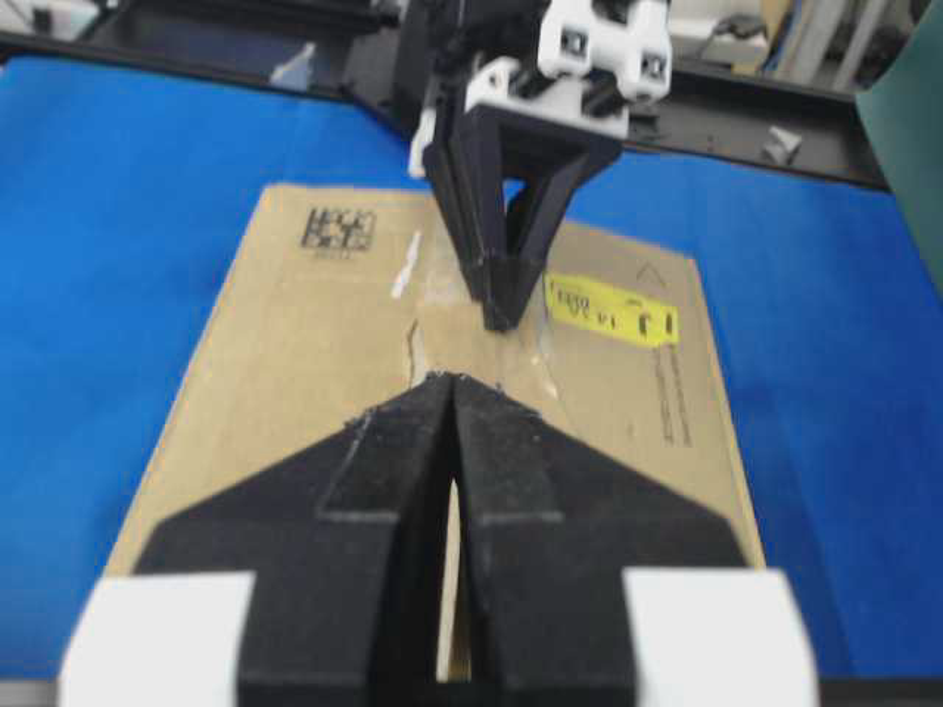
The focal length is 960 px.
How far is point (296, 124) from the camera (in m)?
0.71
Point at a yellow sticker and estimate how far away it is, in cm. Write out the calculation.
Location: (584, 302)
Edges: (545, 291), (678, 332)
Size in pixels = √((678 - 545)² + (332 - 291)²) = 139 px
Real size ≈ 6.2 cm
Depth = focal length × real size / size in pixels = 960 × 6.2 / 139 = 42.8 cm
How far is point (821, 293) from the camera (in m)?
0.66
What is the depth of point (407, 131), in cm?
70.5
